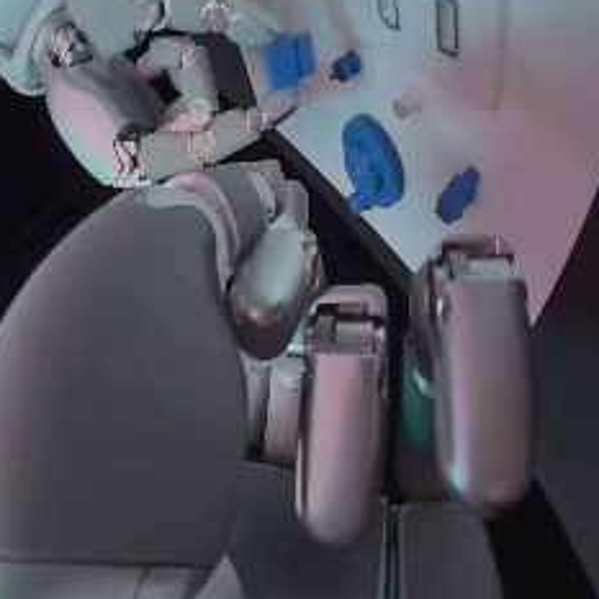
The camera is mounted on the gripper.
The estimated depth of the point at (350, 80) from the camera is 23.9 cm.
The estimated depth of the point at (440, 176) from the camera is 21.0 cm.
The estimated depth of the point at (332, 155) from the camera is 33.8 cm.
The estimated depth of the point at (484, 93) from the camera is 13.9 cm.
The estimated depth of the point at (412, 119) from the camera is 20.4 cm.
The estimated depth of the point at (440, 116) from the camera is 18.2 cm.
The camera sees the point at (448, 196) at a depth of 18.1 cm.
